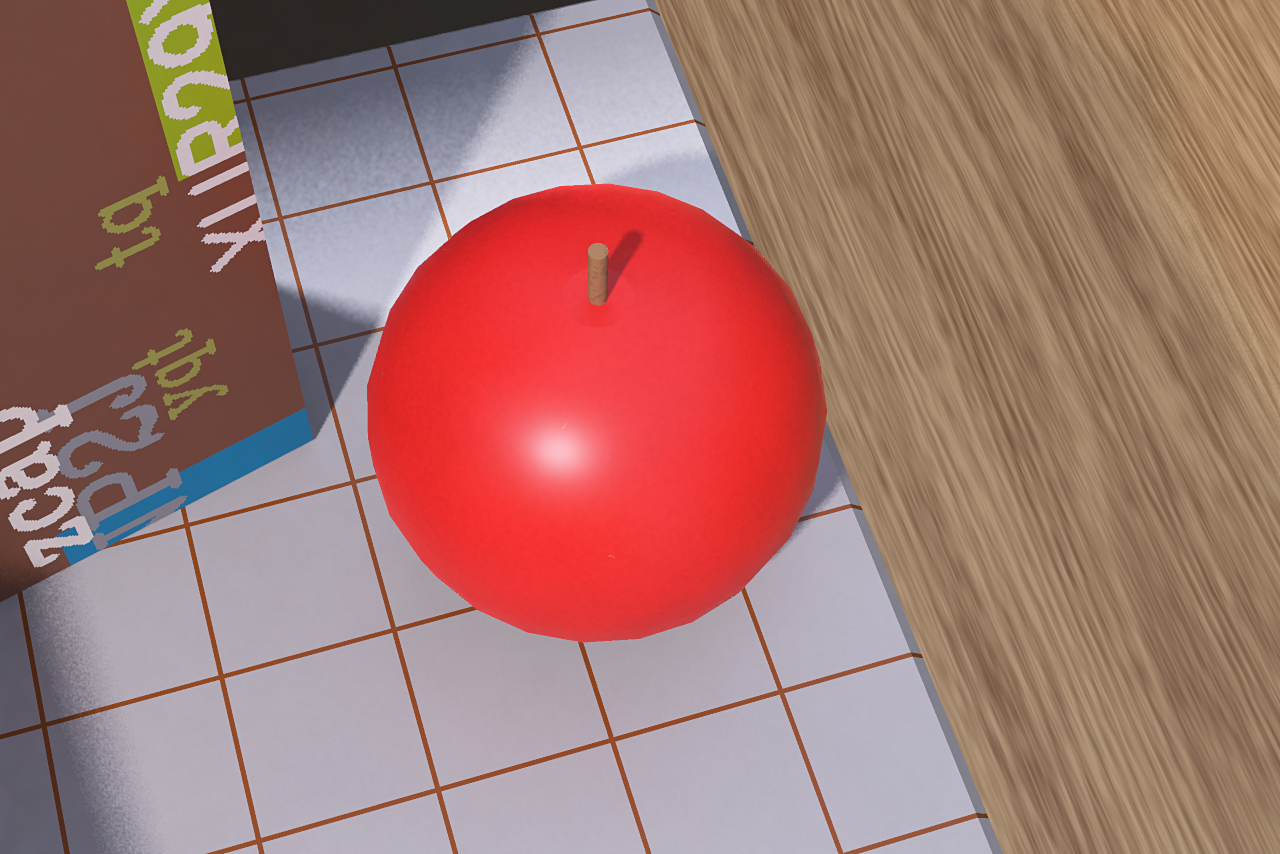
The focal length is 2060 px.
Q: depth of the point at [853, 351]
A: ~135.1 centimeters
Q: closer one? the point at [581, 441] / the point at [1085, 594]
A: the point at [581, 441]
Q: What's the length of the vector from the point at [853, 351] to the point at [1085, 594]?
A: ~22.0 centimeters
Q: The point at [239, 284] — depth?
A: ~27.1 centimeters
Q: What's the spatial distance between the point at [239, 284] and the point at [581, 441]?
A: ~5.3 centimeters
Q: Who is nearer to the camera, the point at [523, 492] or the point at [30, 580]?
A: the point at [523, 492]
